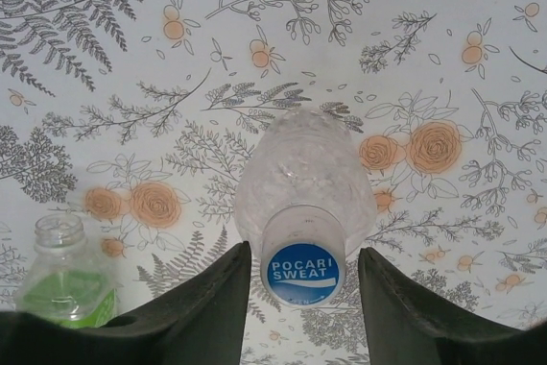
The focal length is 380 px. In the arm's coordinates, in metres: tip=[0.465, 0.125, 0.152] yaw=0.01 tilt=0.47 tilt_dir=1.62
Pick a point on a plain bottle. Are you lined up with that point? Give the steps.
Plain bottle: pixel (302, 182)
Spot straight below the gripper: (304, 252)
Error right in the image ≈ -0.001 m
Error up in the image ≈ 0.025 m
Image right, in the arm's axes = (cos(yaw), sin(yaw)) = (cos(0.01), sin(0.01)) = (1.000, 0.010)
Image up, in the arm's axes = (-sin(yaw), cos(yaw)) = (-0.010, 1.000)
Move = error right × image right + error up × image up = -0.001 × (1.000, 0.010) + 0.025 × (-0.010, 1.000) = (-0.001, 0.025) m
Goal = tip + move = (0.465, 0.125) + (-0.001, 0.025) = (0.464, 0.150) m
Distance to move = √((-0.001)² + 0.025²) = 0.025 m
Lined up (within 0.02 m)? 0.025 ≥ 0.02, so no
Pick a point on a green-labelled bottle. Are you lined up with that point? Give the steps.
Green-labelled bottle: pixel (59, 286)
Spot straight below the gripper: (304, 252)
Error right in the image ≈ -0.188 m
Error up in the image ≈ -0.090 m
Image right, in the arm's axes = (cos(yaw), sin(yaw)) = (cos(0.01), sin(0.01)) = (1.000, 0.010)
Image up, in the arm's axes = (-sin(yaw), cos(yaw)) = (-0.010, 1.000)
Move = error right × image right + error up × image up = -0.188 × (1.000, 0.010) + (-0.090) × (-0.010, 1.000) = (-0.187, -0.092) m
Goal = tip + move = (0.465, 0.125) + (-0.187, -0.092) = (0.278, 0.033) m
Distance to move = √((-0.187)² + (-0.092)²) = 0.208 m
Lined up (within 0.02 m)? 0.208 ≥ 0.02, so no
